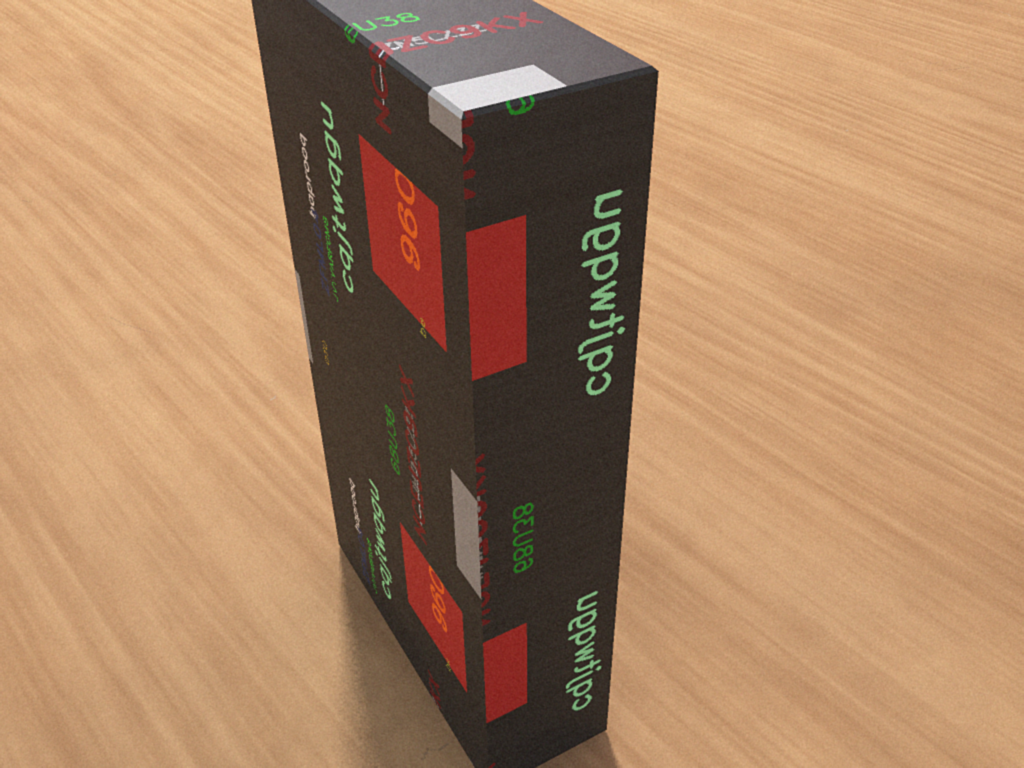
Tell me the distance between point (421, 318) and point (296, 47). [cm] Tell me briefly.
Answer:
About 6 centimeters.
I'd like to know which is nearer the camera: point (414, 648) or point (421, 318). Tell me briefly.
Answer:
Point (421, 318) is closer.
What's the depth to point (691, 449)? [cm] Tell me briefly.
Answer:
36 centimeters or so.
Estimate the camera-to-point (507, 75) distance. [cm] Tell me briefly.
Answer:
Its depth is about 16 centimeters.
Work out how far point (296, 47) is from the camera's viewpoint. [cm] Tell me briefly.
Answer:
21 centimeters from the camera.
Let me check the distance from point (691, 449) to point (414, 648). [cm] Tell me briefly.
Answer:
Somewhere around 13 centimeters.
